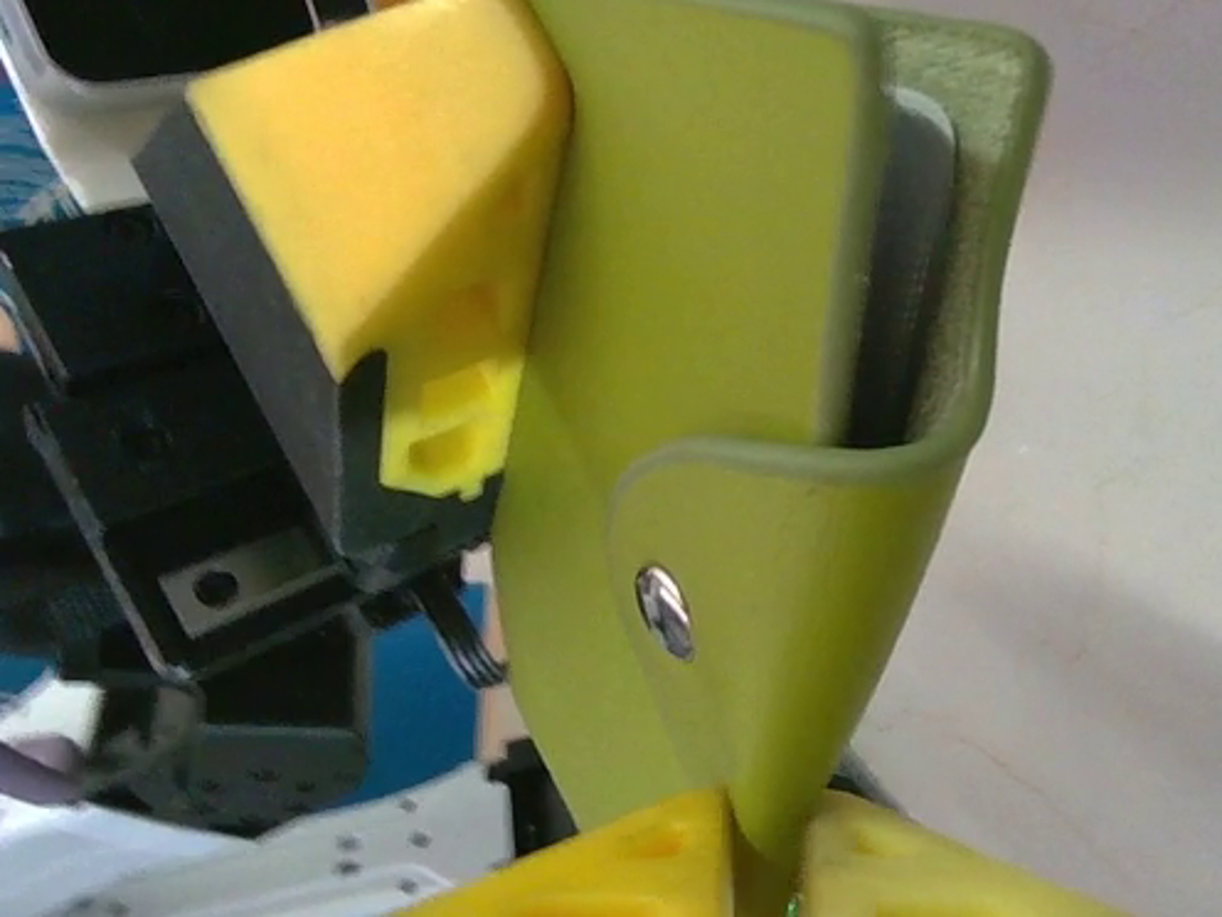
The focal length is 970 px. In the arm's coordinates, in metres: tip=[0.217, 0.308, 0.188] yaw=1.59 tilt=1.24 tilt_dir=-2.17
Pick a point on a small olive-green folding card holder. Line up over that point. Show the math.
Small olive-green folding card holder: pixel (686, 400)
Going straight down, the gripper lands: right of the picture
Gap right in the picture ~ 0.007 m (as if seen from straight overhead; perspective puts the point's pixel left of the landing spot)
Gap up in the picture ~ 0.041 m
Picture right, in the arm's axes = (cos(yaw), sin(yaw)) = (cos(1.59), sin(1.59)) = (-0.019, 1.000)
Picture up, in the arm's axes = (-sin(yaw), cos(yaw)) = (-1.000, -0.019)
Move = gap right * picture right + gap up * picture up = 0.007 * (-0.019, 1.000) + 0.041 * (-1.000, -0.019) = (-0.041, 0.006) m
New position = tip + move = (0.217, 0.308) + (-0.041, 0.006) = (0.176, 0.314) m
Length of the move = sqrt((-0.041)**2 + 0.006**2) = 0.041 m
Lined up before the move (within 0.02 m)? 0.041 >= 0.02, so no
